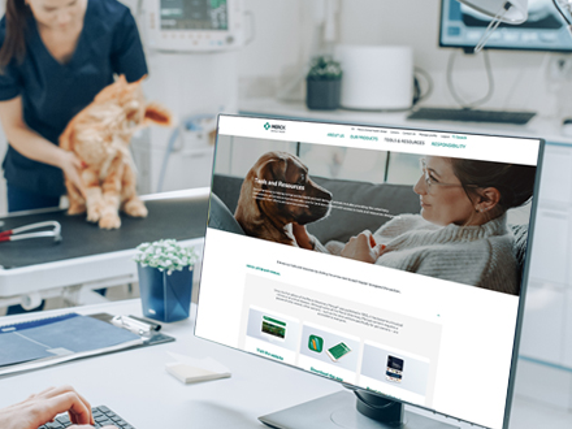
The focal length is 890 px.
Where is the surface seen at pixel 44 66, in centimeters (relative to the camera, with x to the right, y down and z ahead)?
(-73, -45, 266)

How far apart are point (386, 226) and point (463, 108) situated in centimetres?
286

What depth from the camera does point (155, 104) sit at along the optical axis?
8.67 feet

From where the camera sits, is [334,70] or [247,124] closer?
[247,124]

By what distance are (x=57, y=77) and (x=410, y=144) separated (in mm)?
1766

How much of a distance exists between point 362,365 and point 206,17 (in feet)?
7.76

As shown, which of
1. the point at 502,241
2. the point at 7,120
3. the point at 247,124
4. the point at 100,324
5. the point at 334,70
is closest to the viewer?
the point at 502,241

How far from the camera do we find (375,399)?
4.17 ft

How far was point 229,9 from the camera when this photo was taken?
133 inches

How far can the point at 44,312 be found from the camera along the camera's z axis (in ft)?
5.85

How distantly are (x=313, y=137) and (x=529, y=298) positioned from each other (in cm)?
236

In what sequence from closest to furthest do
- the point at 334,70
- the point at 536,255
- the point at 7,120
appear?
the point at 7,120, the point at 536,255, the point at 334,70

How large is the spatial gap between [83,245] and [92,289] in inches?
4.9

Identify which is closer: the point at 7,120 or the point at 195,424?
the point at 195,424

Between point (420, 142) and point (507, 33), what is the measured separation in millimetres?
2853

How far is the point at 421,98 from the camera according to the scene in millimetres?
4271

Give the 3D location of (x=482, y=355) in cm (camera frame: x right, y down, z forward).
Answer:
(24, 17, 109)

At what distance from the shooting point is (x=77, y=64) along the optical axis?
106 inches

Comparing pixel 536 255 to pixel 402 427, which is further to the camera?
pixel 536 255

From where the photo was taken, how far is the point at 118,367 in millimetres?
1478

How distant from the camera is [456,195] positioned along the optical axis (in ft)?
3.65

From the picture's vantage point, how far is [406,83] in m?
4.10

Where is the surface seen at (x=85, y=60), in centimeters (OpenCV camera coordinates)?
(-62, -47, 271)
